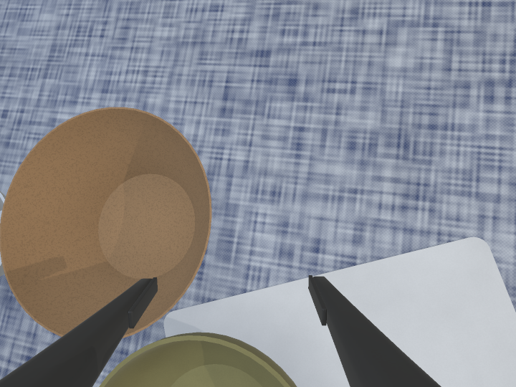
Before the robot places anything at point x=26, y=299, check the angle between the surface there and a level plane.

Approx. 71 degrees

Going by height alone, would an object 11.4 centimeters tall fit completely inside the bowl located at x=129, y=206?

No

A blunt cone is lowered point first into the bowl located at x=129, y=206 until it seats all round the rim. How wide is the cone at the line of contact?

Approx. 13.9 centimeters

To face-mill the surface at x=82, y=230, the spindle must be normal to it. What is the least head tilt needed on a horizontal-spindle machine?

Approx. 33 degrees

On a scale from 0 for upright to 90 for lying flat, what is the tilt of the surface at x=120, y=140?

Approx. 30 degrees

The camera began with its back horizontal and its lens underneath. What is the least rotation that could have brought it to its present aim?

Approx. 15 degrees

